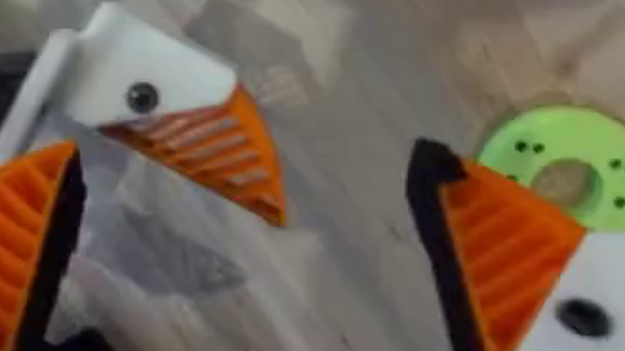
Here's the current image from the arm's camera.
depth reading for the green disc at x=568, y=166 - 15.9 inches.
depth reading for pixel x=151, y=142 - 9.5 inches.
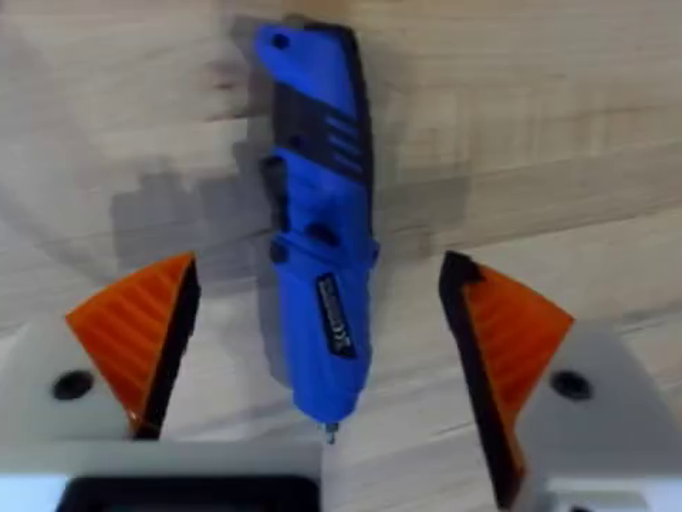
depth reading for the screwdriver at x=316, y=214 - 9.2 inches.
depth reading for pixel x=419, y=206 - 11.6 inches.
